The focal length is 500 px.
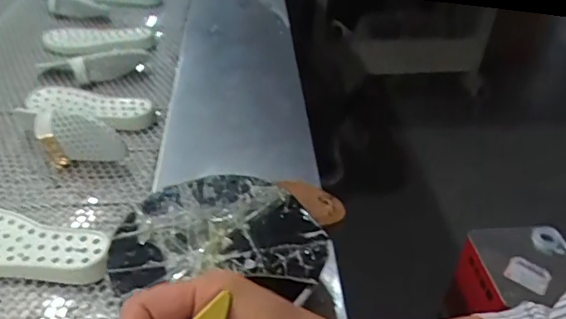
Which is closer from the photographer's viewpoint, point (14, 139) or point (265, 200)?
point (265, 200)

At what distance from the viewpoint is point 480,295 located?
1.298 meters

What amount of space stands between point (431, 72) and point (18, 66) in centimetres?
140.5

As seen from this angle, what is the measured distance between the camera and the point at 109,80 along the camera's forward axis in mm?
1012

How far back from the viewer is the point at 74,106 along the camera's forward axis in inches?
36.14

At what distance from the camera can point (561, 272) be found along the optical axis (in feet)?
3.746

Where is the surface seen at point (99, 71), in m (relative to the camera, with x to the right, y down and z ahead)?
(-0.366, -0.174, 0.999)

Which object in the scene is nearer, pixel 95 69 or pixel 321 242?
pixel 321 242

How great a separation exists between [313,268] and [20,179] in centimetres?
51.1

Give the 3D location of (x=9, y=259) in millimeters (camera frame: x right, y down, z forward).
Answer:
(-342, 125, 628)

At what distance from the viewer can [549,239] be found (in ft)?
4.016

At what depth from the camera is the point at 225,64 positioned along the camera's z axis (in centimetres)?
118.8

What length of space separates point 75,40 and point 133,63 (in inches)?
9.00

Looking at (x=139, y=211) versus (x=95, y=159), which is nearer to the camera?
(x=139, y=211)

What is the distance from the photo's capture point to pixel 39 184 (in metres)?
0.769

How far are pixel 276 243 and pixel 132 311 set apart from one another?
0.331 metres

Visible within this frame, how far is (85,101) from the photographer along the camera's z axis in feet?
3.056

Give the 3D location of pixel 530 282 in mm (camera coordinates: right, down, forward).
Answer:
(559, 276, 1132)

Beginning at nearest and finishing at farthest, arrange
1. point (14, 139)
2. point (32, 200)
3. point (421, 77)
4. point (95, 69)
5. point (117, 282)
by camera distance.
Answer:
1. point (117, 282)
2. point (32, 200)
3. point (14, 139)
4. point (95, 69)
5. point (421, 77)

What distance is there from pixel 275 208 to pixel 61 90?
0.568 metres

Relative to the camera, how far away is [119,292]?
514 mm

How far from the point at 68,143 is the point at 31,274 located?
0.231 m

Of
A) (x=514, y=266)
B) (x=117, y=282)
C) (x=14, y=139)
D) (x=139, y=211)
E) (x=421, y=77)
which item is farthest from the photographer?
(x=421, y=77)
